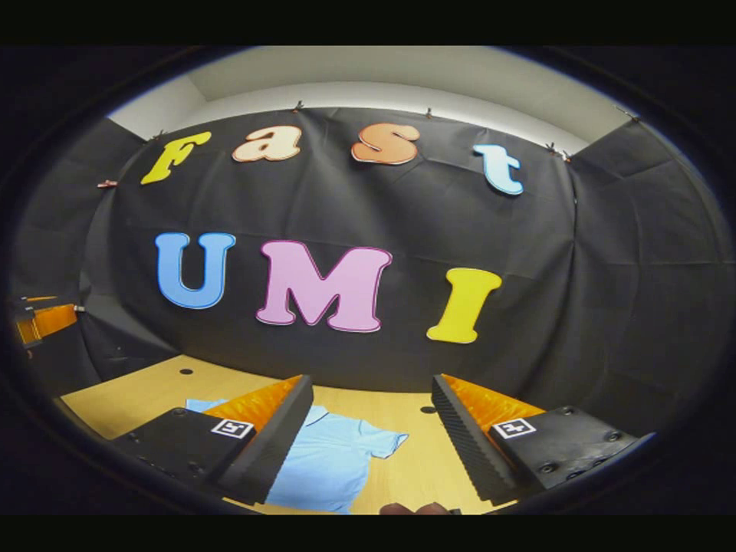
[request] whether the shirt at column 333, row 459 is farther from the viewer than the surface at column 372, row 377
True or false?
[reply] false
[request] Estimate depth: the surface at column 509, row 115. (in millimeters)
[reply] 830 millimeters
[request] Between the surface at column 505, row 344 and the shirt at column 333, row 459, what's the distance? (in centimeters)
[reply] 71.3 centimeters
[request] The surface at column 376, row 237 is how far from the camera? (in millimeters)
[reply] 720 millimeters
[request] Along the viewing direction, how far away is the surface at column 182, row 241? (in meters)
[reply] 0.623 meters
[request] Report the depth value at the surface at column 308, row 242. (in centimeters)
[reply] 71.3 centimeters
